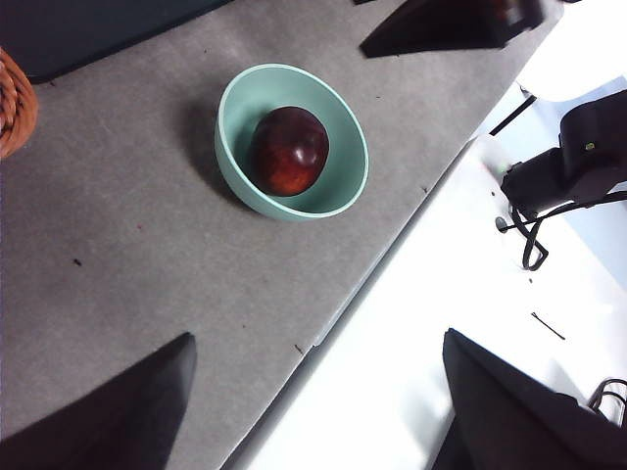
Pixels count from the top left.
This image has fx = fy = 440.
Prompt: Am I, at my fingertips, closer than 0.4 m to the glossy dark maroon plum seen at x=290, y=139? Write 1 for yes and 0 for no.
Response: 1

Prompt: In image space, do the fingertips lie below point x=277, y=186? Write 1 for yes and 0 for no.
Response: 1

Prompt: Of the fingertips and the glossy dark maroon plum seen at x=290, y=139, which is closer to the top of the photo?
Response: the glossy dark maroon plum seen at x=290, y=139

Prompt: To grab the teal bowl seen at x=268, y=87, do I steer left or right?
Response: left

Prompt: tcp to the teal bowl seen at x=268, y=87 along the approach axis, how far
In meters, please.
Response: 0.257 m

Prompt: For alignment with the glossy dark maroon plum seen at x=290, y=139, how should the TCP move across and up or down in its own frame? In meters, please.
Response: left 0.022 m / up 0.025 m

